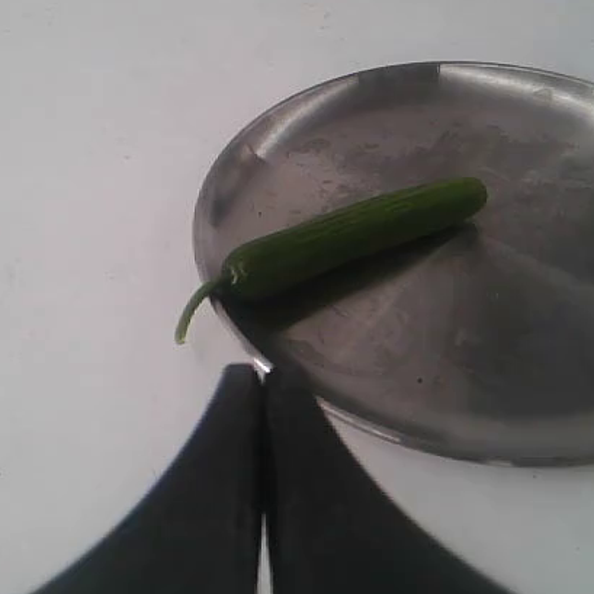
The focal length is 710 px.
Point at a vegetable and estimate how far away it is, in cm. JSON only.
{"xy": [350, 238], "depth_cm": 30.8}
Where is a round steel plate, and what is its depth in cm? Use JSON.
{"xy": [558, 346], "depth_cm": 27.5}
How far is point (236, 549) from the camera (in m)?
0.068
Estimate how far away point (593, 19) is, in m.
0.486
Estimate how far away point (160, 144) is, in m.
0.413
